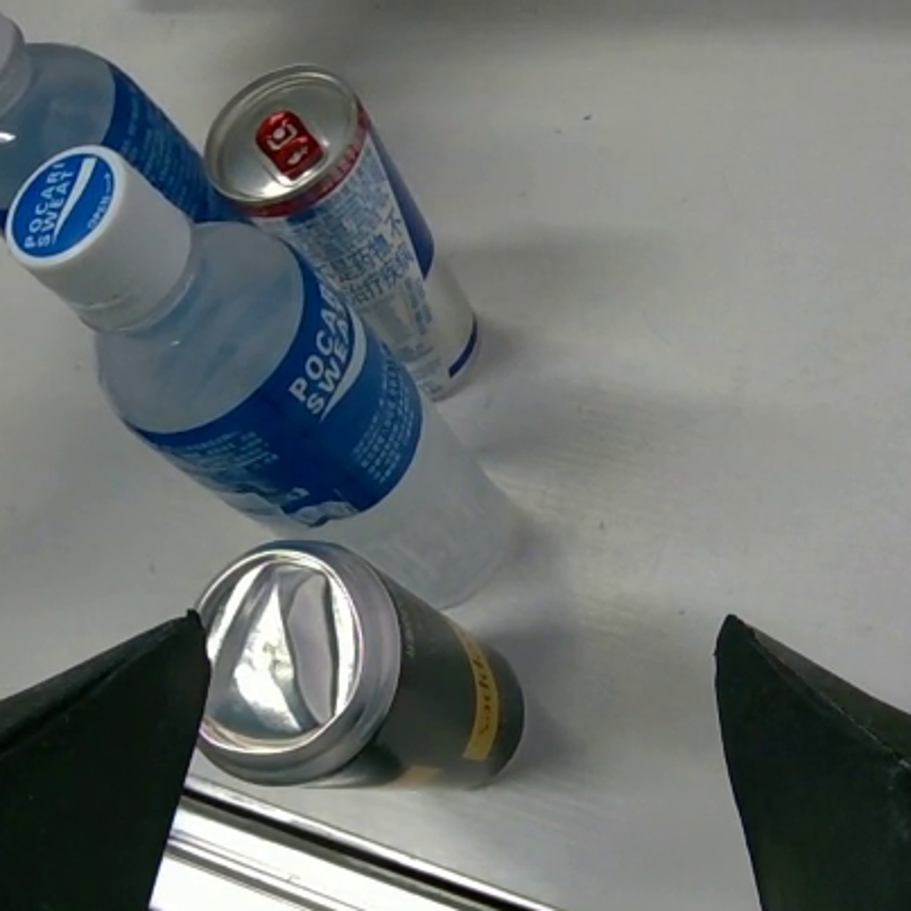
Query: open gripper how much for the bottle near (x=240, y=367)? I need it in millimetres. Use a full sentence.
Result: The physical width of the bottle near (x=240, y=367) comes out to 58 millimetres.
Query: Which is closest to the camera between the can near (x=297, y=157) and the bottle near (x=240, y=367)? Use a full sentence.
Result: When the can near (x=297, y=157) and the bottle near (x=240, y=367) are compared by distance to the camera, the closer is the bottle.
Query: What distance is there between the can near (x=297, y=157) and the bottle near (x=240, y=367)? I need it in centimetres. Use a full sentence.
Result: The can near (x=297, y=157) and the bottle near (x=240, y=367) sit about 9.9 centimetres from each other.
